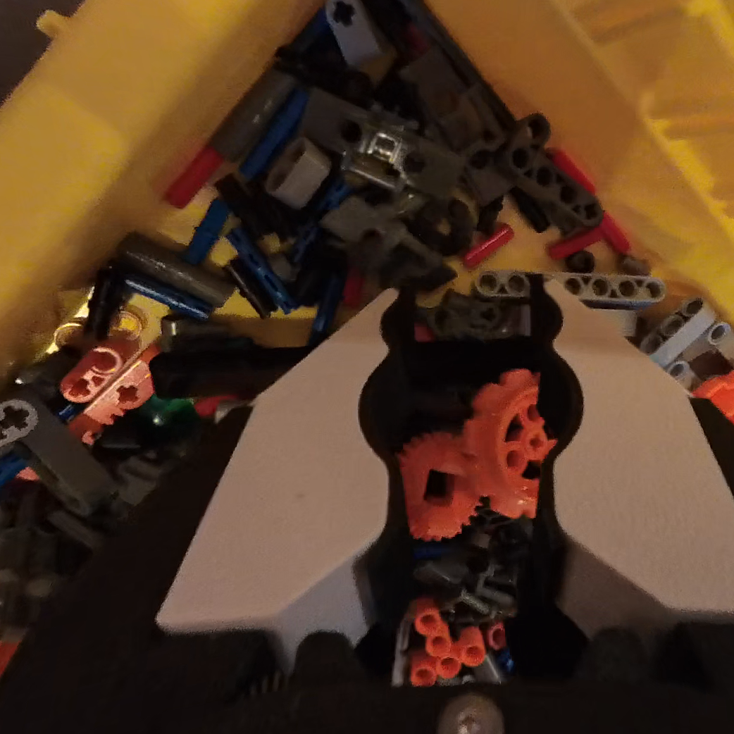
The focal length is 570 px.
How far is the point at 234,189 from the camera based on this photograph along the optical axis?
0.14 metres

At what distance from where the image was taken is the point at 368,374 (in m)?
0.10

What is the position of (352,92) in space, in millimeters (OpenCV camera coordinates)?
(-2, -64, 131)

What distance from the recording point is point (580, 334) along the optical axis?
0.341 ft

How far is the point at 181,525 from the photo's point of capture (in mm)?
81

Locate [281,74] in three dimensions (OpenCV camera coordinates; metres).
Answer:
(-0.017, -0.065, 0.128)

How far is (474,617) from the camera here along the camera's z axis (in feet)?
0.56

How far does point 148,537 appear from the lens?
0.08 m

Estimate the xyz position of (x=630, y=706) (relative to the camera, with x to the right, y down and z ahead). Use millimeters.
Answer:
(24, 31, 49)

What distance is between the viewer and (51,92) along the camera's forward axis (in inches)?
3.55

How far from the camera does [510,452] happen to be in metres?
0.15

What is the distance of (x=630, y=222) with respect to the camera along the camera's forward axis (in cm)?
14.3
